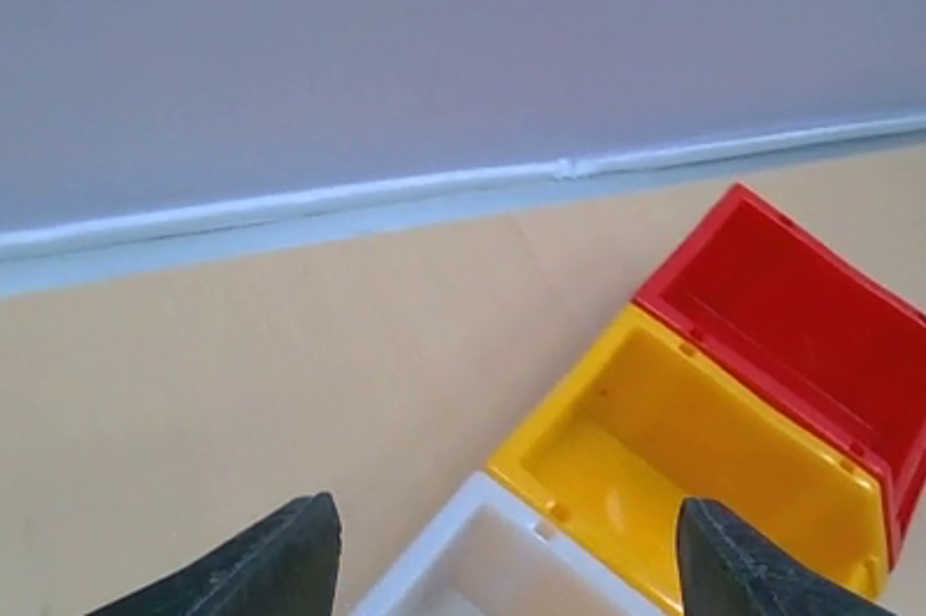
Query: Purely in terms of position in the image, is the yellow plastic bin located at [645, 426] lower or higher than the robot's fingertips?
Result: The yellow plastic bin located at [645, 426] is higher in the image.
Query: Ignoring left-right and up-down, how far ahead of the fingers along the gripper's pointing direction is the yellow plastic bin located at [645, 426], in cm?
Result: The yellow plastic bin located at [645, 426]: 19.6cm.
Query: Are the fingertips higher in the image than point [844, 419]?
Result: No.
